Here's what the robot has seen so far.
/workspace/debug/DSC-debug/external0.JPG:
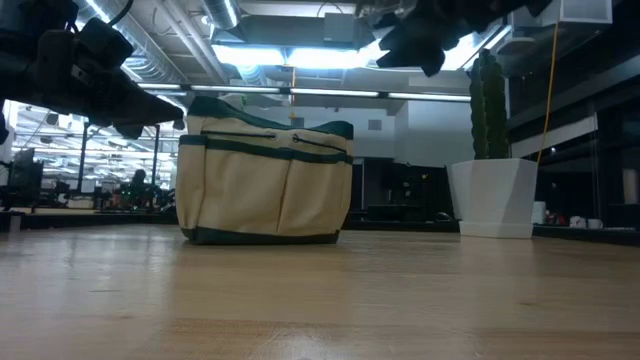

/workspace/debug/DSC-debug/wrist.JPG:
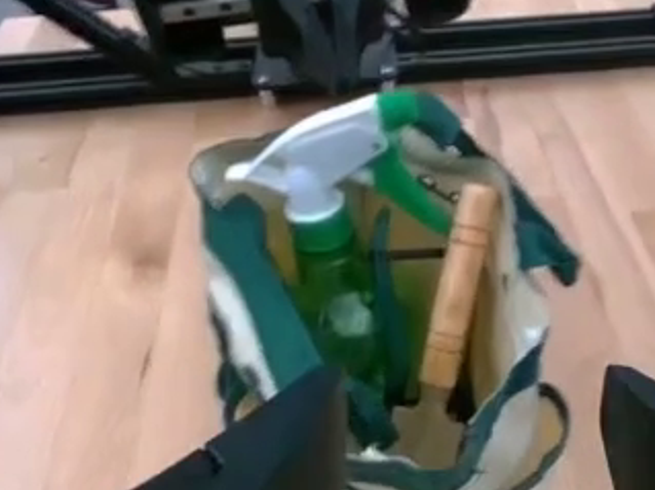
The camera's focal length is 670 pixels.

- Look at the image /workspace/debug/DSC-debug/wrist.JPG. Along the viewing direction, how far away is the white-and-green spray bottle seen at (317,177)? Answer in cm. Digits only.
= 29.7
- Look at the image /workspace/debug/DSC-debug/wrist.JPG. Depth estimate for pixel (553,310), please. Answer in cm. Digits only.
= 40.8
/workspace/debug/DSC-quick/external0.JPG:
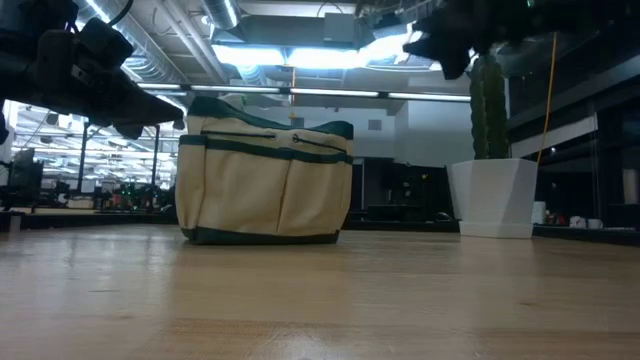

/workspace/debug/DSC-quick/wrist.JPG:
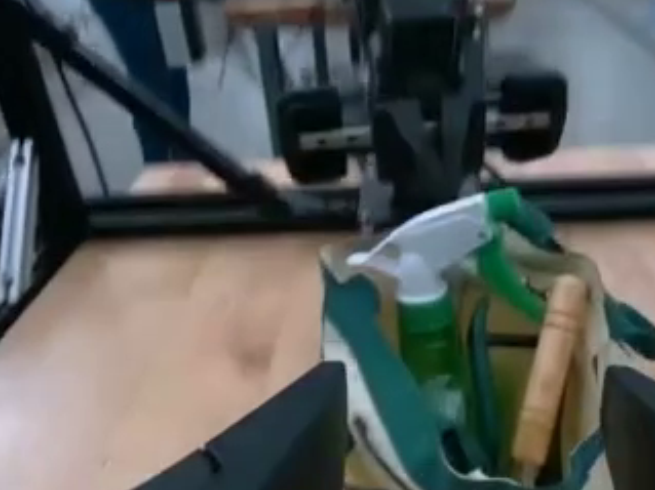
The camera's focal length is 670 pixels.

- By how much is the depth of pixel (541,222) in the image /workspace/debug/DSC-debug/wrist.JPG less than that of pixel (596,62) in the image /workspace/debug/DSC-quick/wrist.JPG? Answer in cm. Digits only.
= 361.5
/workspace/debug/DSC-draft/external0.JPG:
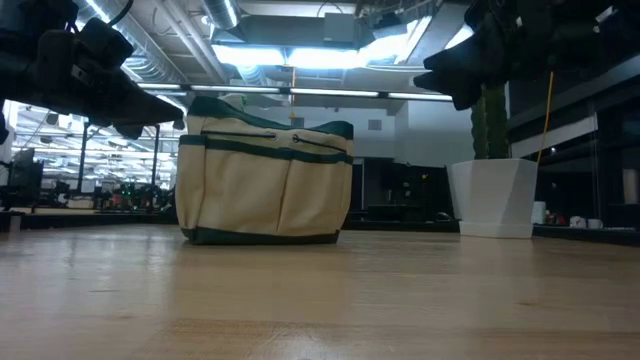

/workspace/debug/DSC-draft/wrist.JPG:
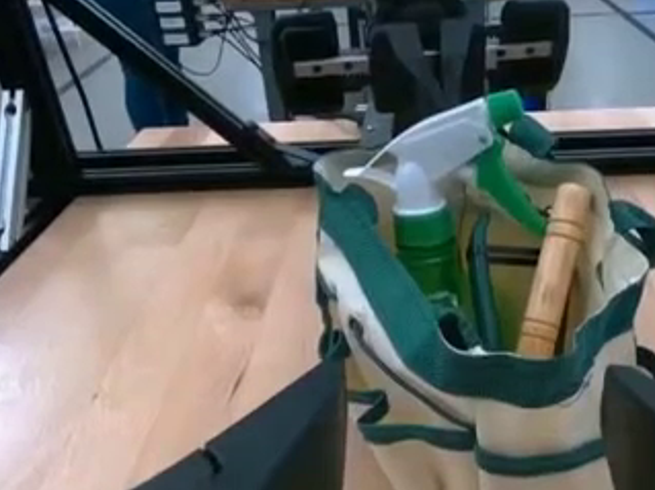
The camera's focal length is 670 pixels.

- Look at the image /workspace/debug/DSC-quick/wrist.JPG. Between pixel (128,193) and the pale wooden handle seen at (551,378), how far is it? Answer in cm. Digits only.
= 55.9
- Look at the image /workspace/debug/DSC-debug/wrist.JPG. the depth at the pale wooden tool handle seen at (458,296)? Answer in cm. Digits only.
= 28.8
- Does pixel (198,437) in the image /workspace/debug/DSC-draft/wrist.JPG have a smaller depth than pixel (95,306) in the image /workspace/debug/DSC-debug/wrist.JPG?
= Yep
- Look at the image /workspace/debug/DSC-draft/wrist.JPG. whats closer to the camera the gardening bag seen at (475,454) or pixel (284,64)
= gardening bag seen at (475,454)
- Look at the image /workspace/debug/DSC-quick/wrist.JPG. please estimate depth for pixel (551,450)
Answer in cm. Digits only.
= 30.3
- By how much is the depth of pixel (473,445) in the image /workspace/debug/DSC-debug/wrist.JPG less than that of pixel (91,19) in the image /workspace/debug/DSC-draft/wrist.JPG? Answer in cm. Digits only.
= 40.9
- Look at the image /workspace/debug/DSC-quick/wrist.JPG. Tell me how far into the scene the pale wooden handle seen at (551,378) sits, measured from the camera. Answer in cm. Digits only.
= 30.2
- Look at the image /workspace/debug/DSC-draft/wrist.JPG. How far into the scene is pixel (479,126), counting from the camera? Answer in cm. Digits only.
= 30.5
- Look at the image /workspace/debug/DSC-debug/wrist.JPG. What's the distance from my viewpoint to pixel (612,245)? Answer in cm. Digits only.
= 44.1
